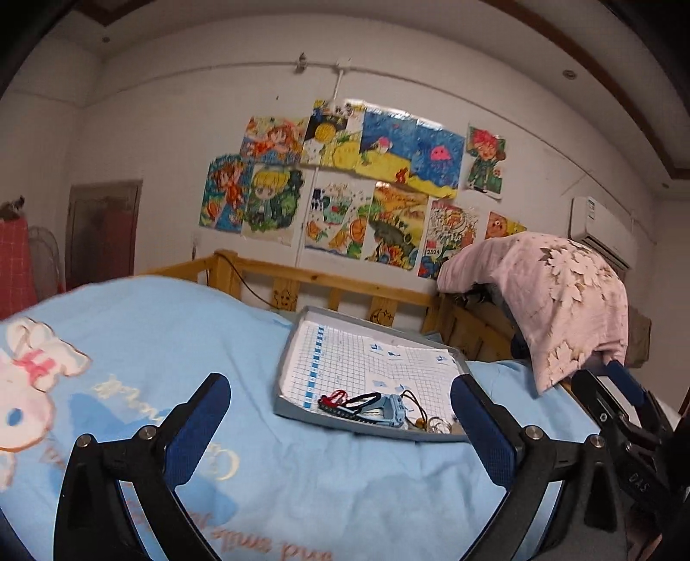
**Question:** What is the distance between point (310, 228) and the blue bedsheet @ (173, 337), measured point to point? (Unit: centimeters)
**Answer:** 93.2 centimeters.

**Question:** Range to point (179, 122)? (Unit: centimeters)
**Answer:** 100.8 centimeters.

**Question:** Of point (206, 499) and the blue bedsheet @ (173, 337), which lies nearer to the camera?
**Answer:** Point (206, 499).

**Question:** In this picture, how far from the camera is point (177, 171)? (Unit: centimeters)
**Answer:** 108.3 centimeters.

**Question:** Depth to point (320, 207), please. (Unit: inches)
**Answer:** 44.8 inches.

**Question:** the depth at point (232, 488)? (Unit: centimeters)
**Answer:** 20.0 centimeters.

